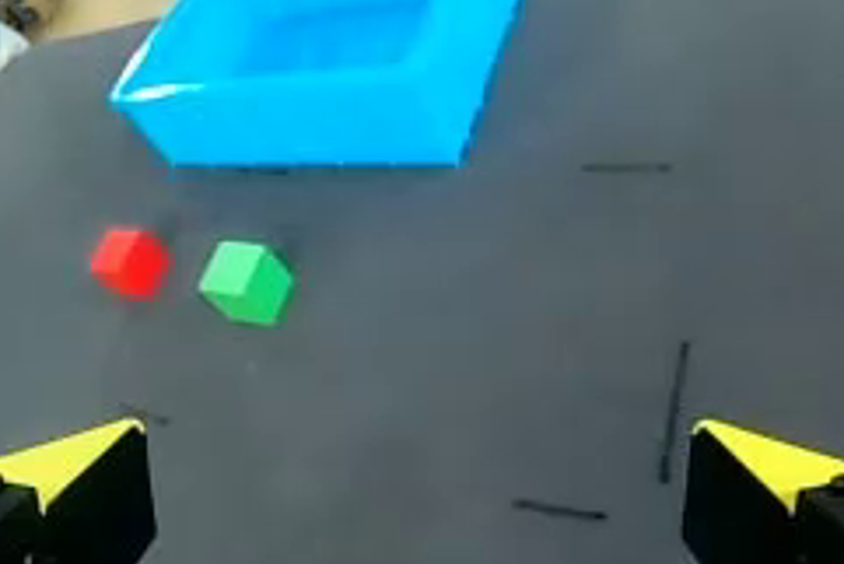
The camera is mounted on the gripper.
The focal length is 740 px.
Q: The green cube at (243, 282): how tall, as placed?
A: Its top is 2.7 cm up.
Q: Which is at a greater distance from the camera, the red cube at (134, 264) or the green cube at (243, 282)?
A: Farther: the red cube
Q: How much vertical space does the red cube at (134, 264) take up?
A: It stands 2.7 cm high.
